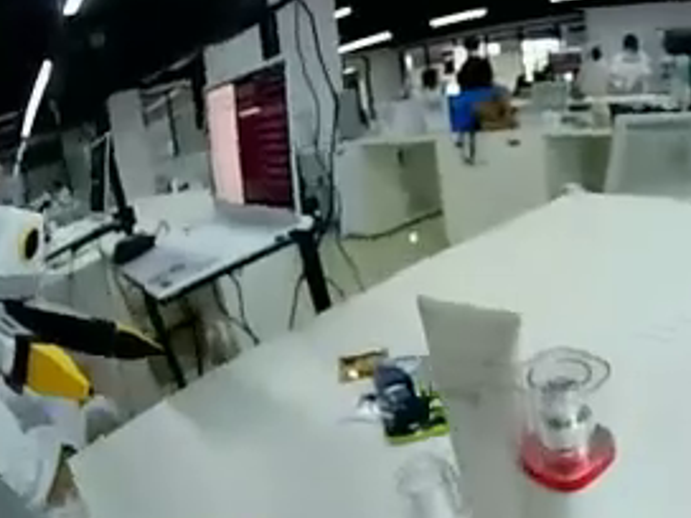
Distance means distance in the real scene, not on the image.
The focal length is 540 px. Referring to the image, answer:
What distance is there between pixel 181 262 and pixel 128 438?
0.922ft

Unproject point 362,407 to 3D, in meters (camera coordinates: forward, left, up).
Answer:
(0.537, -0.013, -0.150)

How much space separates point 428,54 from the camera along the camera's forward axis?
5.606 metres

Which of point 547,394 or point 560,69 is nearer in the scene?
point 547,394

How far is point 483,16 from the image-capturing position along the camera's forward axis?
212.22 inches

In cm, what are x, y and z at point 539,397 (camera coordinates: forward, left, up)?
(20.6, -7.9, -5.8)

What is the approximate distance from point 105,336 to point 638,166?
5.952 ft

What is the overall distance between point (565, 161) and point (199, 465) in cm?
265.3

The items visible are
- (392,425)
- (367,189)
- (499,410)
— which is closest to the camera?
(499,410)

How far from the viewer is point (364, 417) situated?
1.698 feet

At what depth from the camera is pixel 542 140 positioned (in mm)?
2644

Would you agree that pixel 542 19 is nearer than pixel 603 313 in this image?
No

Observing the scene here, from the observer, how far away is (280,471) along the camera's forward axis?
46.8 centimetres

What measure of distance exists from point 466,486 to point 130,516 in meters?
0.357

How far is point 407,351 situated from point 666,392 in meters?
0.305

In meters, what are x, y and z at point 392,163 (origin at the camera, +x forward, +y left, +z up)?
(4.107, -0.343, 0.731)

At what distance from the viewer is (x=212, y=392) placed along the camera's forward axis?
0.658m

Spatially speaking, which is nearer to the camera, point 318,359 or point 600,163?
point 318,359

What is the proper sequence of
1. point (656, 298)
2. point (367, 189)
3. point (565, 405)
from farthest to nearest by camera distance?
point (367, 189) → point (656, 298) → point (565, 405)

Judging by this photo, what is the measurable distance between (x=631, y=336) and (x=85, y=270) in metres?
1.868

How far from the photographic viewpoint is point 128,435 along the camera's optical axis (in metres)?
0.605

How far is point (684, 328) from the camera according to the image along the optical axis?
19.93 inches

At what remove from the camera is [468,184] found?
10.402 ft
